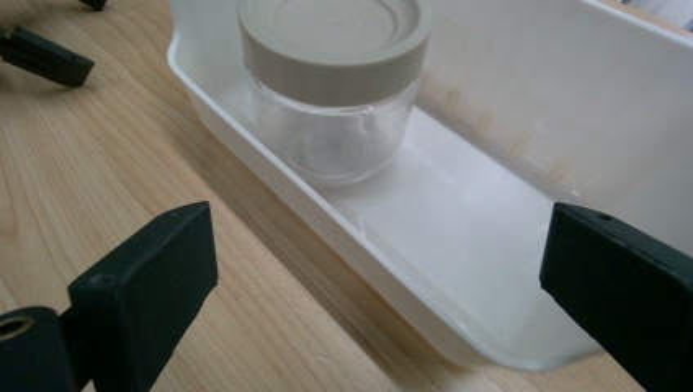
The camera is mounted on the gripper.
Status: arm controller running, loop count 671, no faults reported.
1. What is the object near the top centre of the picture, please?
A clear jar with a lid
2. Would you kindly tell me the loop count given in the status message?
The loop count is 671.
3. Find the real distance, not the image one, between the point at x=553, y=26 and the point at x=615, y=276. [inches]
~5.8 inches.
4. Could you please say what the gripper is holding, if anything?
The gripper isn't holding anything, as its jaws are open with nothing gripped between them.
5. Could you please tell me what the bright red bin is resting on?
The bin is actually white, and it is resting on a light wood-grain surface.
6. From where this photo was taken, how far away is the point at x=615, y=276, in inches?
~2.8 inches.
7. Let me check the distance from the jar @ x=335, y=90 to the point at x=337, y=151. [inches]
~1.9 inches.
